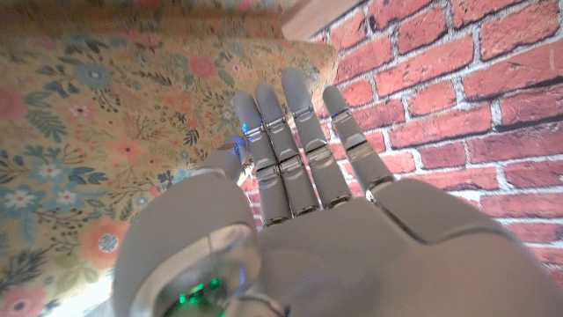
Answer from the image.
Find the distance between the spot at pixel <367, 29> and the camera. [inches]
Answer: 18.1 inches
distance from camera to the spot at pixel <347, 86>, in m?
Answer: 0.531 meters
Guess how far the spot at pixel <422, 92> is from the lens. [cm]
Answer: 45.0 centimeters
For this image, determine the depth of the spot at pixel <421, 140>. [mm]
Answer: 487 millimeters
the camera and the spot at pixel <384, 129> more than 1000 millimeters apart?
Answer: no
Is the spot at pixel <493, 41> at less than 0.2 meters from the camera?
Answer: no
